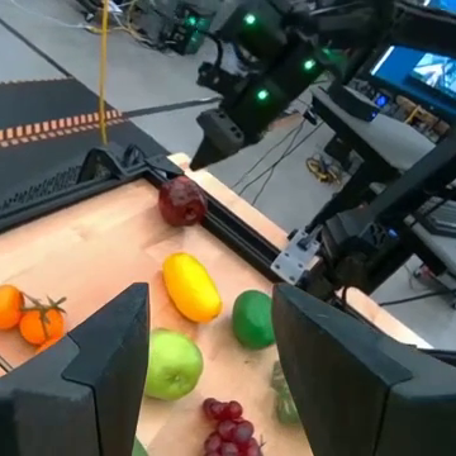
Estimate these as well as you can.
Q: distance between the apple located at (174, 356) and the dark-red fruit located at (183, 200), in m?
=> Approx. 0.32m
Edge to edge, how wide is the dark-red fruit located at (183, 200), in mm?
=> Approx. 80mm
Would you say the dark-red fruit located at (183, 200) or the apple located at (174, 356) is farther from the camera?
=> The dark-red fruit
